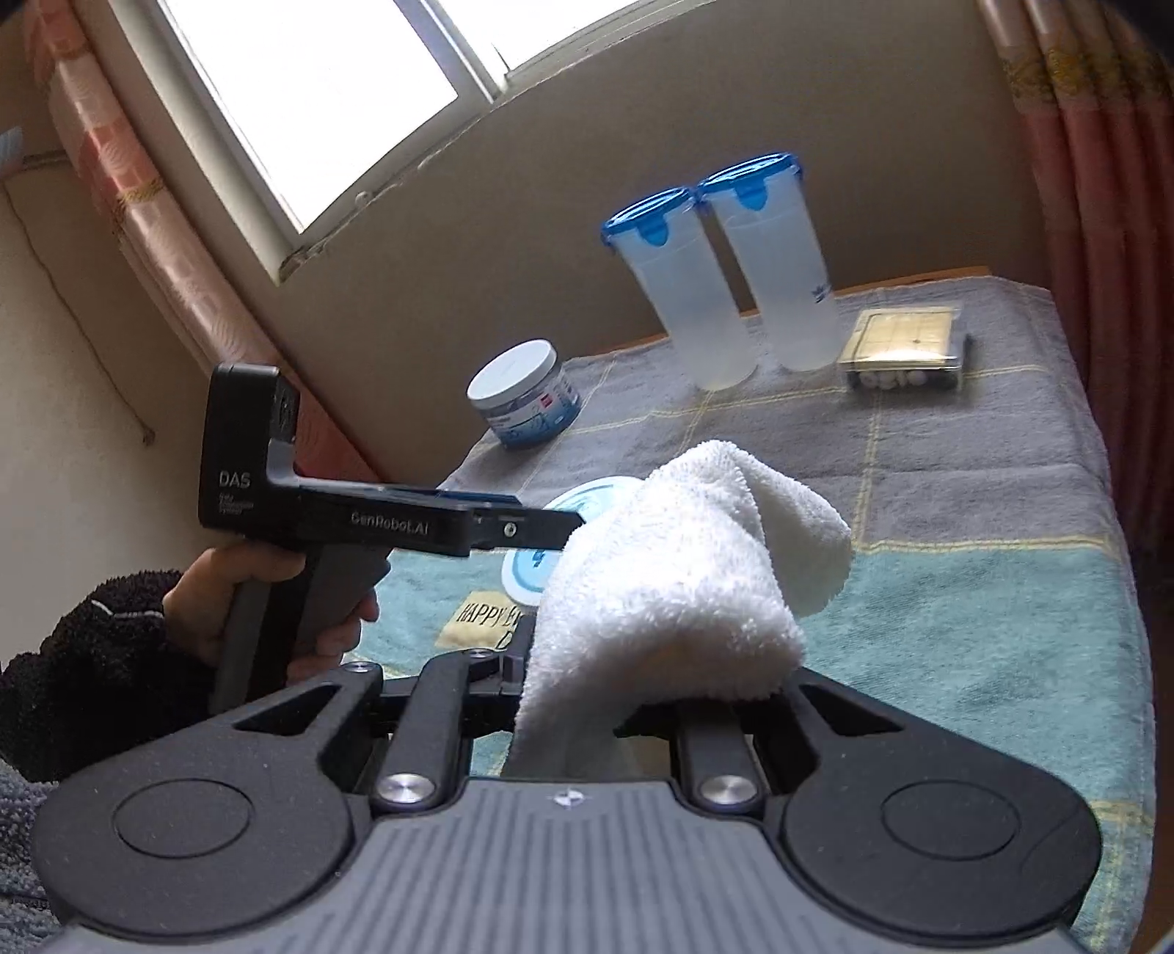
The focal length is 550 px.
distance from camera to the white towel seen at (679,594): 7.9 centimeters
breadth of the small white-lidded jar seen at (523,395): 9.1 centimeters
the white towel seen at (679,594) / the small white-lidded jar seen at (523,395) distance: 46.3 centimeters
